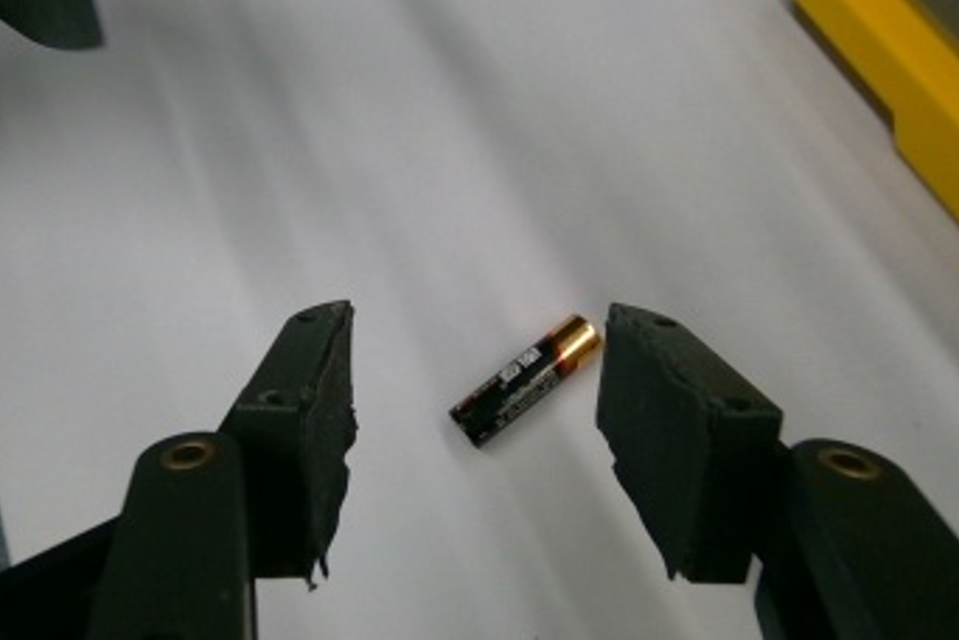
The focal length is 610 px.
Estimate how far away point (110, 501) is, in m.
0.188
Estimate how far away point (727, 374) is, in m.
0.077
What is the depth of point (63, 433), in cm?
19.7
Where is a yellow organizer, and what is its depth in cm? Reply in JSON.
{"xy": [951, 113], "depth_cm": 18.0}
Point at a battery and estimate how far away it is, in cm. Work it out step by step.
Pixel: (559, 352)
Edges: (464, 429), (593, 326)
Span in pixels = sqrt((593 - 464)^2 + (429 - 326)^2) = 165 px
Real span: about 4.8 cm
Distance from the camera = focal length * real span / span in pixels = 610 * 4.8 / 165 = 17.7 cm
